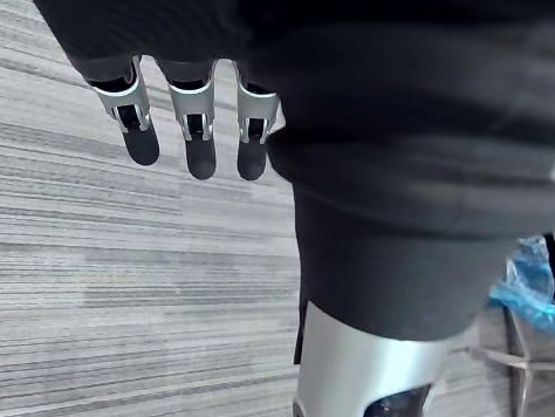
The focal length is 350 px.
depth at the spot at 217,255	62.9 cm
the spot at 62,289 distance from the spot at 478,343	110.3 cm
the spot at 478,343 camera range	105.4 cm
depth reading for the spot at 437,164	5.0 cm
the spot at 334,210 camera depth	5.6 cm
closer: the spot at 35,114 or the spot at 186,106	The spot at 186,106
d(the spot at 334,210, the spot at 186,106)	10.8 cm
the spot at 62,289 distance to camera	47.9 cm
